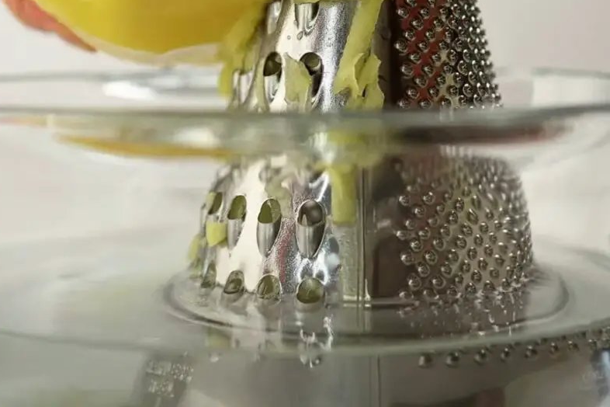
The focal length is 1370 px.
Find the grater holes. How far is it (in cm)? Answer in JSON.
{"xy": [310, 227], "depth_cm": 35.2}
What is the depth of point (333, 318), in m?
0.343
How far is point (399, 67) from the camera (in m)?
0.360
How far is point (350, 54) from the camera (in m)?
0.351
